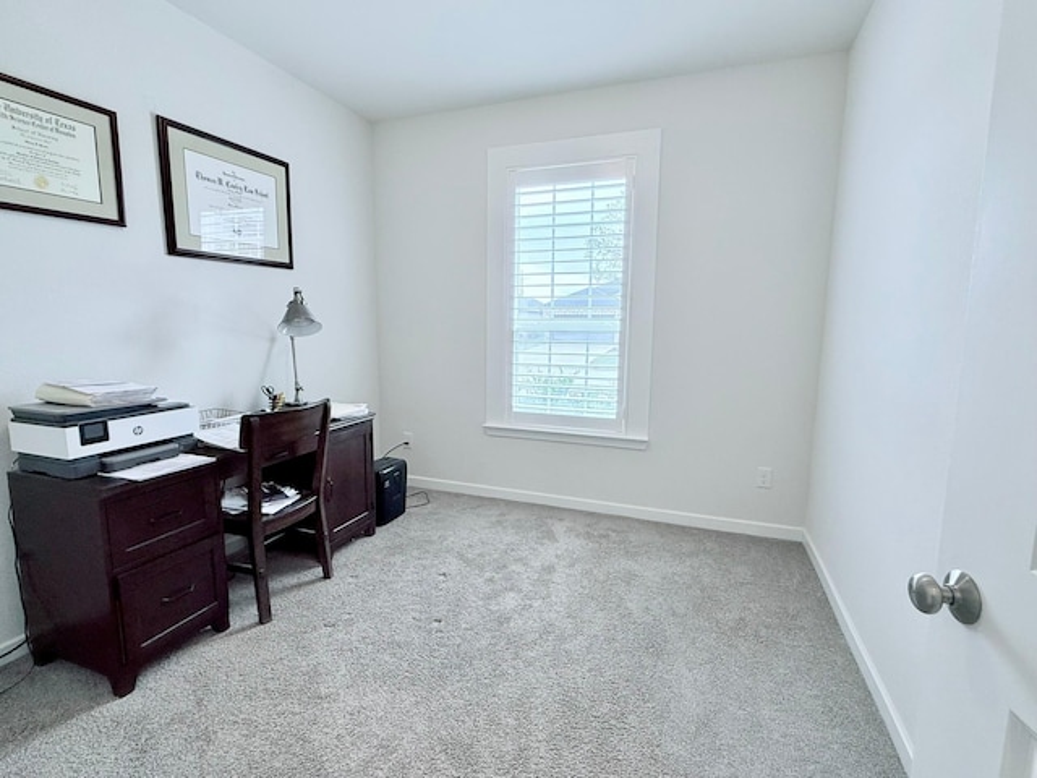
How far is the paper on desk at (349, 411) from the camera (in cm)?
269.7
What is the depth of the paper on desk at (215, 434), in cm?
205.5
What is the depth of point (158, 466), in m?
1.703
